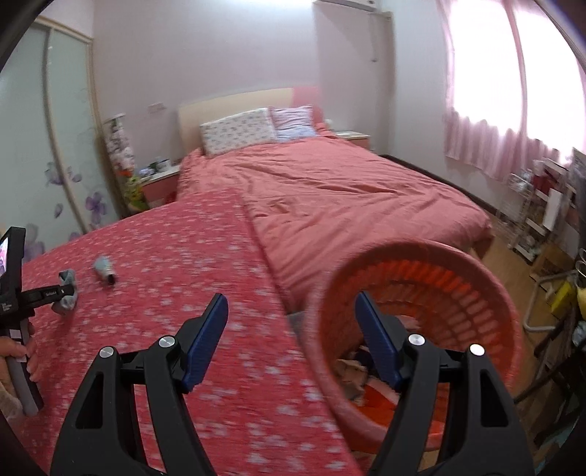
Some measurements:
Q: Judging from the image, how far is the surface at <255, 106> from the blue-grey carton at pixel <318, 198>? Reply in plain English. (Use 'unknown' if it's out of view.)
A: unknown
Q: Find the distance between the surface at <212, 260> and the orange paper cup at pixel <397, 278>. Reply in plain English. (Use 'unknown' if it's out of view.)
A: unknown
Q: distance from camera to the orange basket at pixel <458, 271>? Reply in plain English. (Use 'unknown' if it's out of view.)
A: The depth is 27.2 centimetres.
